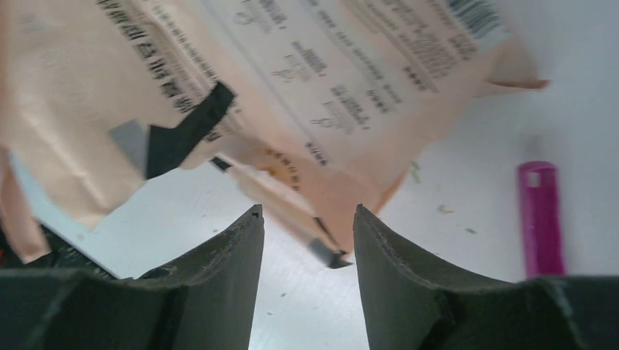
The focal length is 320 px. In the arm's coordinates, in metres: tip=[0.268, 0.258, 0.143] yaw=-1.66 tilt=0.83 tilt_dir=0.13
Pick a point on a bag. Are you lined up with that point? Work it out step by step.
Bag: pixel (353, 74)
Spot straight below the gripper: (329, 194)
Offset right in the picture ≈ 0.014 m
Offset up in the picture ≈ 0.077 m
Picture right, in the arm's axes = (cos(yaw), sin(yaw)) = (cos(-1.66), sin(-1.66)) = (-0.089, -0.996)
Picture up, in the arm's axes = (-sin(yaw), cos(yaw)) = (0.996, -0.089)
Move = offset right × picture right + offset up × picture up = 0.014 × (-0.089, -0.996) + 0.077 × (0.996, -0.089) = (0.075, -0.021) m
New position = tip + move = (0.268, 0.258) + (0.075, -0.021) = (0.343, 0.237) m
Length of the move = √(0.075² + (-0.021)²) = 0.078 m
Lined up (within 0.02 m)? 0.078 ≥ 0.02, so no
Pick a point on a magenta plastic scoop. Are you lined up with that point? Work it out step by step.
Magenta plastic scoop: pixel (538, 186)
Spot straight below the gripper: (329, 194)
Offset right in the picture ≈ 0.144 m
Offset up in the picture ≈ 0.004 m
Picture right, in the arm's axes = (cos(yaw), sin(yaw)) = (cos(-1.66), sin(-1.66)) = (-0.089, -0.996)
Picture up, in the arm's axes = (-sin(yaw), cos(yaw)) = (0.996, -0.089)
Move = offset right × picture right + offset up × picture up = 0.144 × (-0.089, -0.996) + 0.004 × (0.996, -0.089) = (-0.009, -0.144) m
New position = tip + move = (0.268, 0.258) + (-0.009, -0.144) = (0.259, 0.114) m
Length of the move = √((-0.009)² + (-0.144)²) = 0.144 m
Lined up (within 0.02 m)? 0.144 ≥ 0.02, so no
